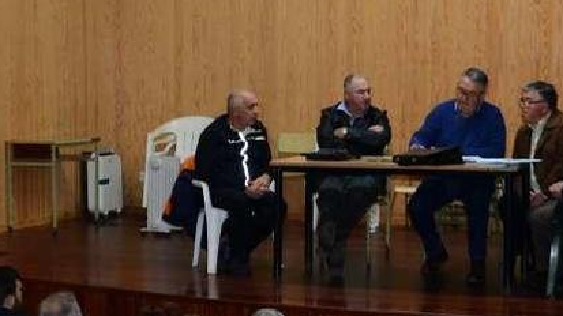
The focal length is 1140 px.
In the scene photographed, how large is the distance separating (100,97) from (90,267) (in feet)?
10.9

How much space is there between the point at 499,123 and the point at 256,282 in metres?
1.76

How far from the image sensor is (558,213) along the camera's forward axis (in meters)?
6.22

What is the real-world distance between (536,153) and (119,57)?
4.65 m

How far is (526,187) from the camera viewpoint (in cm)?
631

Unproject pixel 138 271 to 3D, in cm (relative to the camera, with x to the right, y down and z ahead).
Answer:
(-89, 71, 704)

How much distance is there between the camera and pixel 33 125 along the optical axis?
30.5 ft

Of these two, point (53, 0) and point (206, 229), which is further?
point (53, 0)

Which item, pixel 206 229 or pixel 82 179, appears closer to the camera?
pixel 206 229

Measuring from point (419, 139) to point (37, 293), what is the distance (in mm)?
2534

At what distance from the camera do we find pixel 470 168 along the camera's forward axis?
6.19 meters

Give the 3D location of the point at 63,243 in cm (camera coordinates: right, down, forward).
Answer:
(-161, 63, 833)

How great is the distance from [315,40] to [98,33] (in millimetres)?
2006

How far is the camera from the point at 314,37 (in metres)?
9.67

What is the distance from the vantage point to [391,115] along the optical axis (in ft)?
31.0

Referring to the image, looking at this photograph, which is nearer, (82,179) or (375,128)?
(375,128)

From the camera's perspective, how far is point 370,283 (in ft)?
21.7

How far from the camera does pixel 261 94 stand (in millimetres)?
9844

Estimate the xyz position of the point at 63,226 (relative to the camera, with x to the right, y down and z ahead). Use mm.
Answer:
(-1788, 565, 9237)

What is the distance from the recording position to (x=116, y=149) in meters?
10.3

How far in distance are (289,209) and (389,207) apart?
193 centimetres
